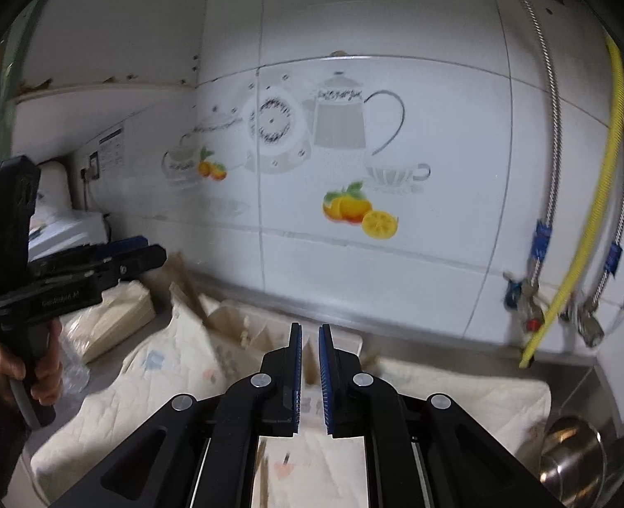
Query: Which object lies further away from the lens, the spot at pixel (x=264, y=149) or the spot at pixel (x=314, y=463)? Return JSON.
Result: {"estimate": "spot at pixel (x=264, y=149)"}
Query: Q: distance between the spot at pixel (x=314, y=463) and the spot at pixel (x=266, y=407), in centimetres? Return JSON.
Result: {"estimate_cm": 28}
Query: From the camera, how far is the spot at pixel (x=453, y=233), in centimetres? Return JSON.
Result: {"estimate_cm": 28}
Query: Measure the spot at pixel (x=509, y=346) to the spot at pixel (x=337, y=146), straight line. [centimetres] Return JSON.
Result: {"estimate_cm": 38}
